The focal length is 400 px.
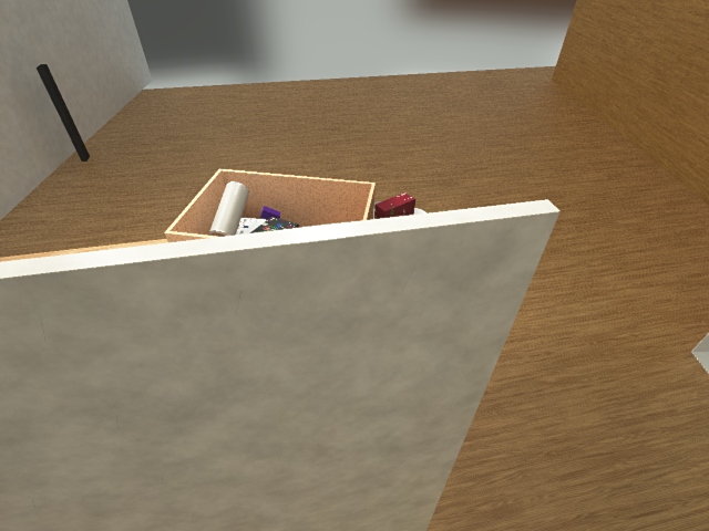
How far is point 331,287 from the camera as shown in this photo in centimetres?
36.7

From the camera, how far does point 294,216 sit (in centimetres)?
101.6

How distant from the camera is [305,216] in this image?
3.315 feet

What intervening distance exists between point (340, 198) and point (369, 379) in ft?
1.848

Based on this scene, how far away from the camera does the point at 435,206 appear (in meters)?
2.888

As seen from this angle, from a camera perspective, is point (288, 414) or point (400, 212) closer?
point (288, 414)

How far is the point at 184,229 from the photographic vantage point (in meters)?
0.831

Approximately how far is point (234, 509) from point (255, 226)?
0.585 metres

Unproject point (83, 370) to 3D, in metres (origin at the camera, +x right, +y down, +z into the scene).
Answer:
(-0.253, 0.098, 0.372)

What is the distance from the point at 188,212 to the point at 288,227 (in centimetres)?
20.9

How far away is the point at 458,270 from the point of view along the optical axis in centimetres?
38.7

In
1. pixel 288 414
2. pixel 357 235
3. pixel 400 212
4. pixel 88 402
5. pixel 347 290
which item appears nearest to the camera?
pixel 357 235

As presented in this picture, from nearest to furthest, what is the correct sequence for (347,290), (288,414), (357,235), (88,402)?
(357,235) → (347,290) → (88,402) → (288,414)

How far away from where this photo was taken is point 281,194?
97.7 cm

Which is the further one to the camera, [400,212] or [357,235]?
[400,212]

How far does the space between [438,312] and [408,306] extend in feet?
0.126

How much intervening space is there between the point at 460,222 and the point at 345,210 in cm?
65.0

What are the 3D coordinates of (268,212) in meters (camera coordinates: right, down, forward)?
(-0.208, -0.127, 0.965)

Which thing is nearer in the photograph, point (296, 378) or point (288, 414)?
point (296, 378)

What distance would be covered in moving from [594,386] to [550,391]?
210 mm

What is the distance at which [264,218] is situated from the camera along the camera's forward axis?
0.971 meters

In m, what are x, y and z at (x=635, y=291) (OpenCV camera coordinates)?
(1.586, 0.147, 2.254)

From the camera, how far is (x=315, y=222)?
3.344ft
